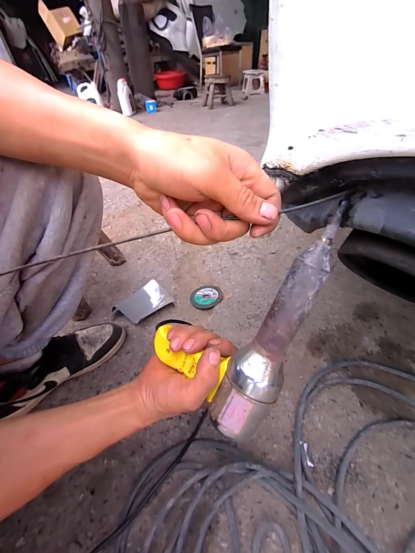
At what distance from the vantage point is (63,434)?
23.9cm

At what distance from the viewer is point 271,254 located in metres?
0.772

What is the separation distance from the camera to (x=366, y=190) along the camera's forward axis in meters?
0.198

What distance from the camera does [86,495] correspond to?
363 mm

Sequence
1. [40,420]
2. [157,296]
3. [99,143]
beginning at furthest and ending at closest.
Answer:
[157,296]
[40,420]
[99,143]

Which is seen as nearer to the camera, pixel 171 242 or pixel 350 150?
pixel 350 150

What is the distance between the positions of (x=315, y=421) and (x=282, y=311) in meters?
0.314

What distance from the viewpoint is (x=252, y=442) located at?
1.316ft

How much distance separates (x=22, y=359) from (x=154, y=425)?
0.812ft

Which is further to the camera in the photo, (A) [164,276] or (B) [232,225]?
(A) [164,276]

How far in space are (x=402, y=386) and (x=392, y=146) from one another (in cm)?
47.8

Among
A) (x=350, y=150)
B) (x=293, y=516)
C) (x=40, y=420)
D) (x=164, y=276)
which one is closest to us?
(x=350, y=150)

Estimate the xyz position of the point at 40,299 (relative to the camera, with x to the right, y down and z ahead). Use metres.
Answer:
(-0.230, 0.031, 0.335)

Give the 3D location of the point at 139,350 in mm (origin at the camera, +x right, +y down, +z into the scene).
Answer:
(-148, 163, 531)

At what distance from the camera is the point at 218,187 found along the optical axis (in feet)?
0.567

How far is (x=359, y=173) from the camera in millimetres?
179

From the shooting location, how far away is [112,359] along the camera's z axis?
520 mm

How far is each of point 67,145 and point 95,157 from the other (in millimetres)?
27

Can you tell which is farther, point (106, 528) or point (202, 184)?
point (106, 528)

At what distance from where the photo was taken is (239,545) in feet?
1.023

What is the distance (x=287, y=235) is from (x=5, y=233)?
77.5 centimetres

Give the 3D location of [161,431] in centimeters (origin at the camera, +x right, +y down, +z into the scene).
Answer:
(-7.9, 26.7, 41.9)

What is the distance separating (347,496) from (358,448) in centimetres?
6.7
